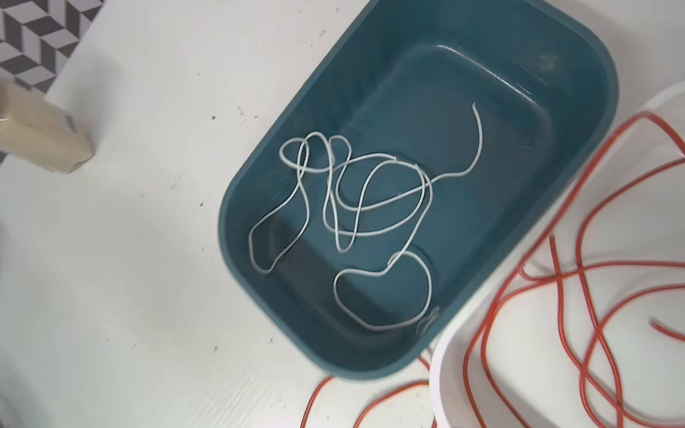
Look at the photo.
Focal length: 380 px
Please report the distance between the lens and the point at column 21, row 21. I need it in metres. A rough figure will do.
roughly 0.40m

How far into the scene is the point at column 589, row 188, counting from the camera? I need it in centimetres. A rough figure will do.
roughly 28cm

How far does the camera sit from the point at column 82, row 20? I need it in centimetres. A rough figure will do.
roughly 44cm

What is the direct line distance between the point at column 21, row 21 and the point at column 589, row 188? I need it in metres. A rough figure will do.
roughly 0.56m

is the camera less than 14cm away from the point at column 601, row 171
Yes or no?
no

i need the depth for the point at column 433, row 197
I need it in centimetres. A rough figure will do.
roughly 30cm

